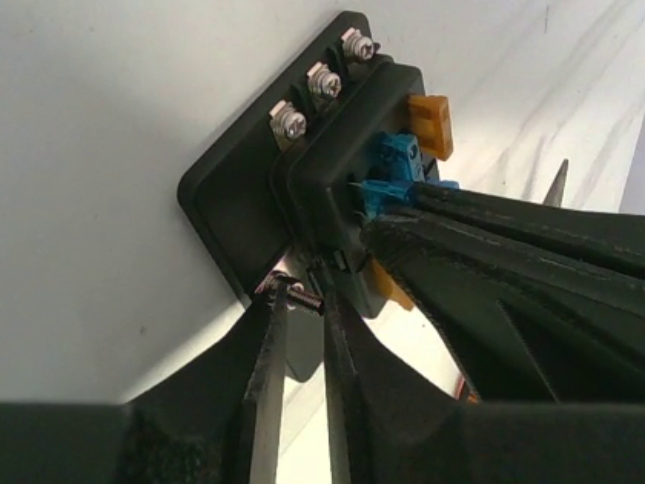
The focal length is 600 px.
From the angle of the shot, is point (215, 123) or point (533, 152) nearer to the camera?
point (215, 123)

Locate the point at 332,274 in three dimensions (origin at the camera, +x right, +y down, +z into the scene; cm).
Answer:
(0.3, 0.9, 16.1)

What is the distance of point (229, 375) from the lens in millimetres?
91

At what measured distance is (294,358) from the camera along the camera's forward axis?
17.1cm

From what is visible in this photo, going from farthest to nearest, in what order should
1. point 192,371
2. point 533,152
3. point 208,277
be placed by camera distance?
1. point 533,152
2. point 208,277
3. point 192,371

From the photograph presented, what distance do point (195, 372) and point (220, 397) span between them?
0.012 meters

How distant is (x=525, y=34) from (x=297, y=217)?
0.169 meters

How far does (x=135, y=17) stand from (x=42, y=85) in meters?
0.021

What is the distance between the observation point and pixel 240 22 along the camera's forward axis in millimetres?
124

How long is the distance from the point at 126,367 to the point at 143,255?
0.025 m

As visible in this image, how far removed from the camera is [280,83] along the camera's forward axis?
0.138 metres

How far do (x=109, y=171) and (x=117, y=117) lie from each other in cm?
1.0

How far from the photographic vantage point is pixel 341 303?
0.134 m

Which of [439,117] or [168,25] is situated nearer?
[168,25]

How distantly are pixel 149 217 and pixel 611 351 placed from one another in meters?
0.091

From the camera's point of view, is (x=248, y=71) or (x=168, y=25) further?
(x=248, y=71)

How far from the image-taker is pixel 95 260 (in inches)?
4.48

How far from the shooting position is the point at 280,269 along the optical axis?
0.511 feet

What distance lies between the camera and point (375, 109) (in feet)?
0.475

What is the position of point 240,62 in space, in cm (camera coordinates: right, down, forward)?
(-1.8, -3.9, 12.8)

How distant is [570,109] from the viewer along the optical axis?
35.3 cm

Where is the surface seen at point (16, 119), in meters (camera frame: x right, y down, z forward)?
(-0.049, -0.019, 0.093)

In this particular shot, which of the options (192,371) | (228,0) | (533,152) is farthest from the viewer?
(533,152)
